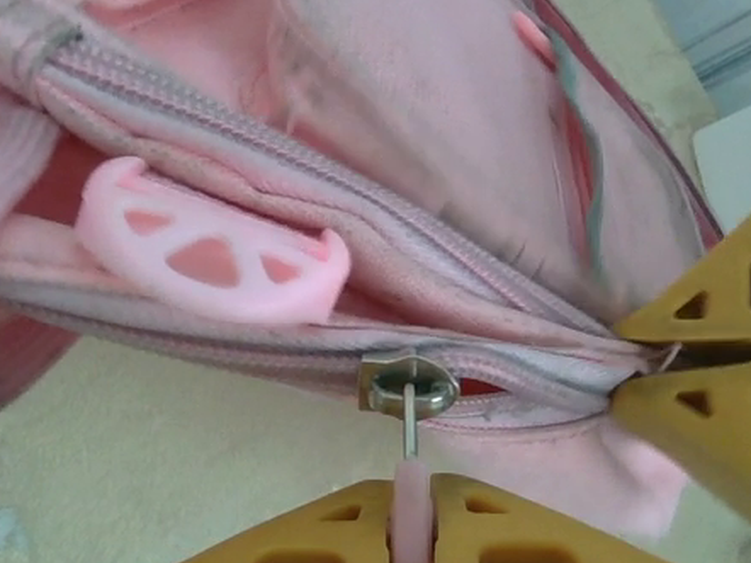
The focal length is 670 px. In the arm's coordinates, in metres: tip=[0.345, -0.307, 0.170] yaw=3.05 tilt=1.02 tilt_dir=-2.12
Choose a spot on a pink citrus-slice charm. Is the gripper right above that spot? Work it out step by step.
Pink citrus-slice charm: pixel (214, 244)
Spot straight below the gripper: (124, 528)
Gap right in the picture ~ -0.034 m (measured parallel to the ground, though from here the point appears right of the landing spot)
Gap up in the picture ~ 0.030 m
Picture right, in the arm's axes = (cos(yaw), sin(yaw)) = (cos(3.05), sin(3.05)) = (-0.996, 0.091)
Picture up, in the arm's axes = (-sin(yaw), cos(yaw)) = (-0.091, -0.996)
Move = gap right * picture right + gap up * picture up = -0.034 * (-0.996, 0.091) + 0.030 * (-0.091, -0.996) = (0.031, -0.033) m
Target = tip + move = (0.345, -0.307) + (0.031, -0.033) = (0.376, -0.340) m
Length of the move = sqrt(0.031**2 + (-0.033)**2) = 0.045 m
Lined up (within 0.02 m)? 0.045 >= 0.02, so no
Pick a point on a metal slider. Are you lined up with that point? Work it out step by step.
Metal slider: pixel (406, 383)
Spot straight below the gripper: (124, 528)
Gap right in the picture ~ -0.008 m (measured parallel to the ground, though from here the point appears right of the landing spot)
Gap up in the picture ~ 0.014 m
Picture right, in the arm's axes = (cos(yaw), sin(yaw)) = (cos(3.05), sin(3.05)) = (-0.996, 0.091)
Picture up, in the arm's axes = (-sin(yaw), cos(yaw)) = (-0.091, -0.996)
Move = gap right * picture right + gap up * picture up = -0.008 * (-0.996, 0.091) + 0.014 * (-0.091, -0.996) = (0.007, -0.015) m
Target = tip + move = (0.345, -0.307) + (0.007, -0.015) = (0.352, -0.322) m
Length of the move = sqrt(0.007**2 + (-0.015)**2) = 0.017 m
Lined up (within 0.02 m)? 0.017 < 0.02, so yes
